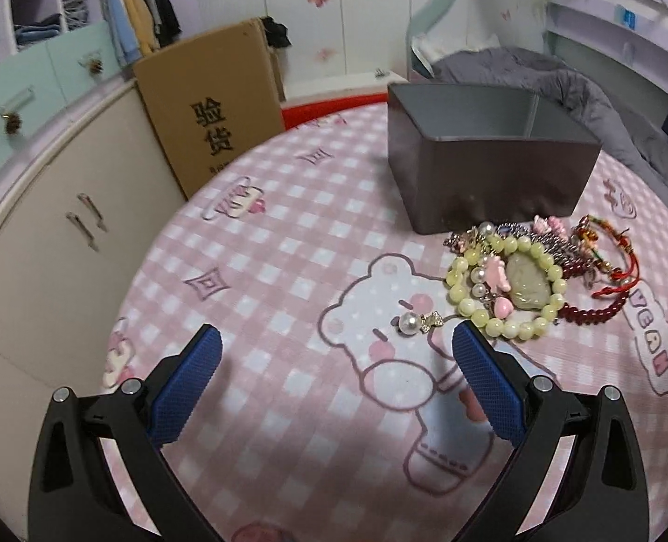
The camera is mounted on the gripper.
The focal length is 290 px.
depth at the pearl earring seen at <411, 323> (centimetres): 13.1
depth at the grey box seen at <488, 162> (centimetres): 13.1
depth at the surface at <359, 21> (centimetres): 110.0
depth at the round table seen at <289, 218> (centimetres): 19.5
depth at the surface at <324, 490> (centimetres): 9.6
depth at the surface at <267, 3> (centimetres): 94.3
